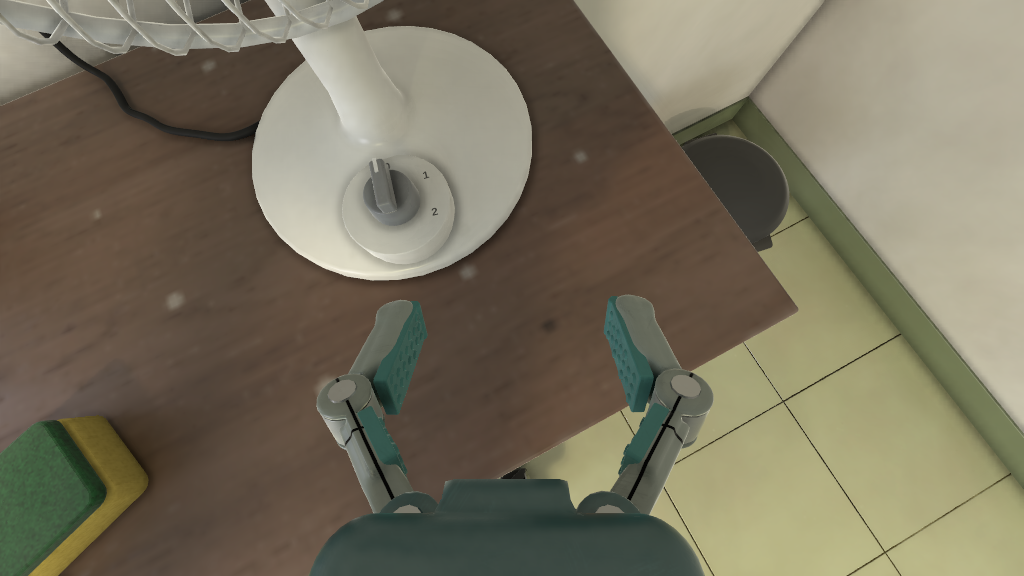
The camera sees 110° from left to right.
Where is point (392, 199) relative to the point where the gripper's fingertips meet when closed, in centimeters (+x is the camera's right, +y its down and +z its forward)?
(-6.8, -6.1, 8.3)

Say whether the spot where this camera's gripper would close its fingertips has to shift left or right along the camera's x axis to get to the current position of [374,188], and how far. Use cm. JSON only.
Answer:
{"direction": "left", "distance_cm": 7.8}

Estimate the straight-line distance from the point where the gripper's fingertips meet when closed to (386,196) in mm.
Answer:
124

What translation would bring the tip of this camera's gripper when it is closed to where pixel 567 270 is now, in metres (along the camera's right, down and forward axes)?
(0.038, -0.023, 0.132)

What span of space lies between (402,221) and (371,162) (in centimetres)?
3.7

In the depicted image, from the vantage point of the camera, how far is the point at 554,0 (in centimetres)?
30.7

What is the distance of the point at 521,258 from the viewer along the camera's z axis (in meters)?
0.255

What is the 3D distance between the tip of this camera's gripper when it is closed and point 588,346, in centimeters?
13.2

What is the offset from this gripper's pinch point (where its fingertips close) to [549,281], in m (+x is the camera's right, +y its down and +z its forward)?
(0.025, -0.016, 0.130)

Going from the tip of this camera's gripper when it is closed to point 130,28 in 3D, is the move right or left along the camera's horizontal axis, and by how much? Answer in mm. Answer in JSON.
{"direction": "left", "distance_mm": 134}

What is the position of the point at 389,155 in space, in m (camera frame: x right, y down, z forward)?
(-0.080, -0.087, 0.236)

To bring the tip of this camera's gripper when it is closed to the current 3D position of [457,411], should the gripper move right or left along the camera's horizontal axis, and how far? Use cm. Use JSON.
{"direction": "left", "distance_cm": 3.6}

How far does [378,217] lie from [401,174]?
0.096 ft

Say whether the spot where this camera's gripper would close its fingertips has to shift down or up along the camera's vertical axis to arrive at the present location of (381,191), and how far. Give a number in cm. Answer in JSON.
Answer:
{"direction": "up", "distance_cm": 6.5}

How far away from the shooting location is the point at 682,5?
60.7cm

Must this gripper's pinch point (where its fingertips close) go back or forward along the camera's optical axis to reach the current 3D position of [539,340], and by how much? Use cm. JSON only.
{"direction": "forward", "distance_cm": 12.1}

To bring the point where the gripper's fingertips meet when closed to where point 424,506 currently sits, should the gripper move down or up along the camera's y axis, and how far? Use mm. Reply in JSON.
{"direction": "down", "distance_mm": 29}

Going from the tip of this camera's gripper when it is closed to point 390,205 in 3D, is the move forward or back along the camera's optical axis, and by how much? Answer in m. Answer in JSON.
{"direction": "forward", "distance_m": 0.082}

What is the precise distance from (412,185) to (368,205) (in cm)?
2.8

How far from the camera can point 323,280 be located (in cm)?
25.7
